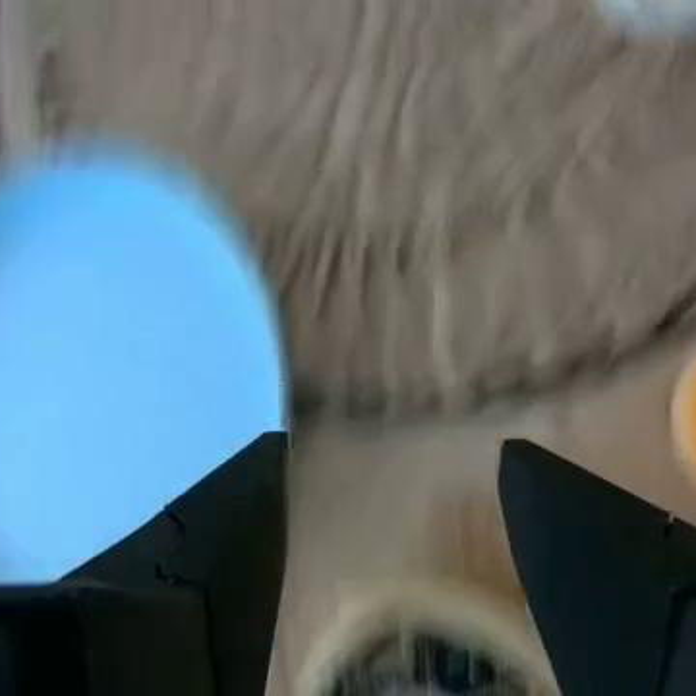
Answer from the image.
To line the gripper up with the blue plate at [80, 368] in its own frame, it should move 4.4 inches to the left and 1.3 inches down.
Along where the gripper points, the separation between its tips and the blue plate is 5.0 inches.
